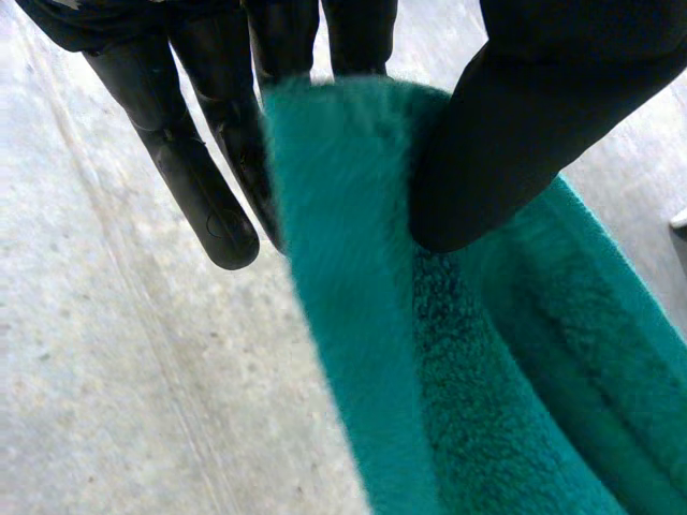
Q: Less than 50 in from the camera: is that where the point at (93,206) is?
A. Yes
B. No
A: A. Yes
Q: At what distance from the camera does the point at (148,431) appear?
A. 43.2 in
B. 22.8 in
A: B. 22.8 in
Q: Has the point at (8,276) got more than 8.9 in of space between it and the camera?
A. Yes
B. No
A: A. Yes
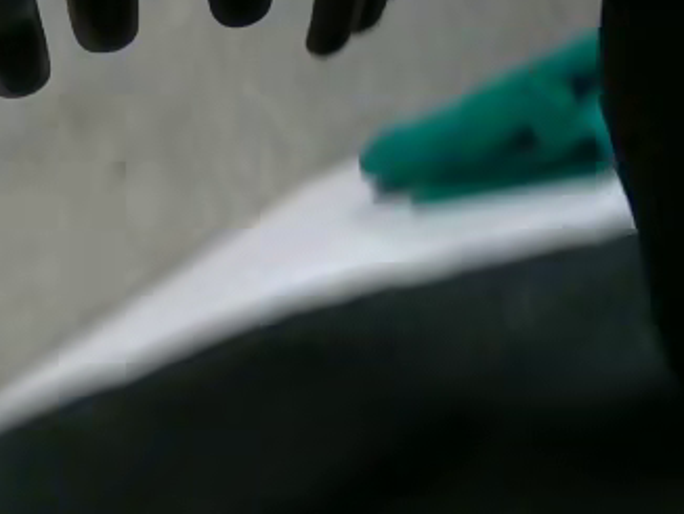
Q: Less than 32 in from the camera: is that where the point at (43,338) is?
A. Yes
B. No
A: A. Yes
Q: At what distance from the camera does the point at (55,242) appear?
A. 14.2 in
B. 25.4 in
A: B. 25.4 in
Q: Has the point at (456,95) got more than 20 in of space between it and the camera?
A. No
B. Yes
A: B. Yes
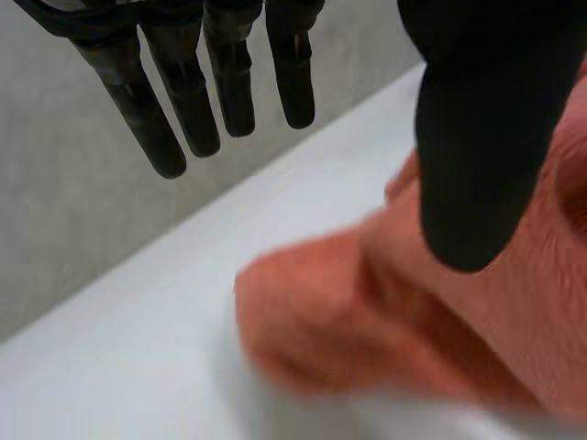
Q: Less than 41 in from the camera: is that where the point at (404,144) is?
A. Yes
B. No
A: A. Yes
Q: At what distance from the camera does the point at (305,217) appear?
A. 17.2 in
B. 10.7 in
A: A. 17.2 in
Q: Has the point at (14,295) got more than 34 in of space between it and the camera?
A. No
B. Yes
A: A. No
